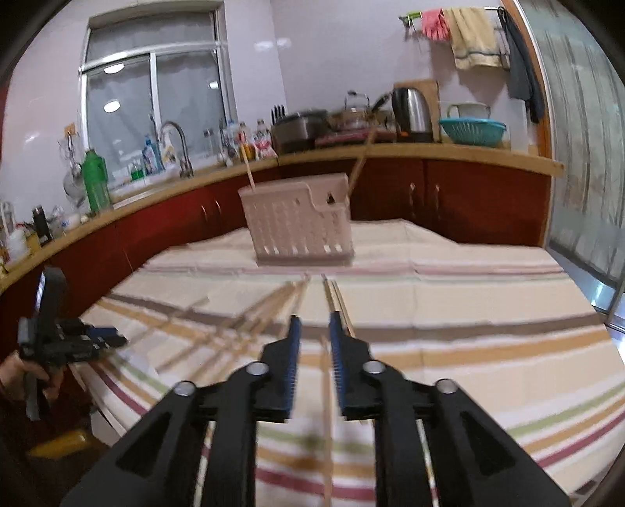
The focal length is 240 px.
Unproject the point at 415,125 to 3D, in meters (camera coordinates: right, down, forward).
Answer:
(0.358, -0.484, 0.685)

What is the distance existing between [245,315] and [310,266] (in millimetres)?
147

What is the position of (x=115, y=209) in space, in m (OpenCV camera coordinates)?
(-0.713, -0.193, 0.624)

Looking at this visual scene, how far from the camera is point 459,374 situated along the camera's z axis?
0.586ft

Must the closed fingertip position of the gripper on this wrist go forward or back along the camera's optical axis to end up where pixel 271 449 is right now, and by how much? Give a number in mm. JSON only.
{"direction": "forward", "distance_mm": 21}

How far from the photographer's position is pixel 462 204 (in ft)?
1.82

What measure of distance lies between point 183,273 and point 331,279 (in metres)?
0.34

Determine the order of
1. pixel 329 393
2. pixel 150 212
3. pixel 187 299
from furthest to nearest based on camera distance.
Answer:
pixel 150 212 → pixel 187 299 → pixel 329 393

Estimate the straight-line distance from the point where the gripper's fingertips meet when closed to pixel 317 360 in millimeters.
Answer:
124

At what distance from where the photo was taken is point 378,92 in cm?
105.5

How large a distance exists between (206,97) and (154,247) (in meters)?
1.30

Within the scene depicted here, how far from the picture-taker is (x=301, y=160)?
950 mm

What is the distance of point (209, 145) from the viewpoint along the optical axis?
4.525 ft

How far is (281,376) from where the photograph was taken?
0.236 ft

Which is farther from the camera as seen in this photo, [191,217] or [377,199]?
[191,217]

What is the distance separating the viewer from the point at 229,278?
42.5 centimetres

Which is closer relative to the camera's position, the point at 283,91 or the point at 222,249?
the point at 222,249

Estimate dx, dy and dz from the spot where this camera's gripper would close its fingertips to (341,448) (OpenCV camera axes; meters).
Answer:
(0.021, 0.109, 0.016)

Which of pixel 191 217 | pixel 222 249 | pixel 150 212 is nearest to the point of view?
pixel 222 249

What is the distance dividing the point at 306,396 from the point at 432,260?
29.6 centimetres

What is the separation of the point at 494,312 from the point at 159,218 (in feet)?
3.28

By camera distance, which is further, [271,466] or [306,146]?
[306,146]

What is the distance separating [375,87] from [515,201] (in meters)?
1.05

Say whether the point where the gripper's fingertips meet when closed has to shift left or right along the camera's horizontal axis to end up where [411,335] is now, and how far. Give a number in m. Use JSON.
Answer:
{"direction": "right", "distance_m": 0.106}

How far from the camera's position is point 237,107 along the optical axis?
1.34 m

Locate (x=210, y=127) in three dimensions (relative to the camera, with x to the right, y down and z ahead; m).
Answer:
(-0.751, -0.989, 1.418)

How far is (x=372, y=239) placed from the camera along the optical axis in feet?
1.60
